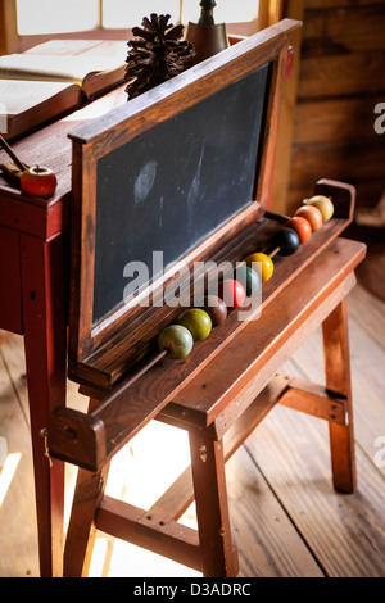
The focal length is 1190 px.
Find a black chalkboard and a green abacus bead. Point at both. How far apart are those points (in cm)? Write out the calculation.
Black chalkboard: at (177, 185), depth ≈ 170.1 cm
Green abacus bead: at (176, 341), depth ≈ 161.8 cm
Difference across the image ≈ 22.1 cm
Depth difference = 170.1 − 161.8 = 8.3 cm
Total distance = √(difference across the image² + depth difference²) = √(22.1² + 8.3²) = 23.6 cm
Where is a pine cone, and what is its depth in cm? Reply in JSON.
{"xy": [155, 54], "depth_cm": 166.4}
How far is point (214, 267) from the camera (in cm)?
181.0
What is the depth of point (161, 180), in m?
1.653
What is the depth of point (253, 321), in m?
1.789
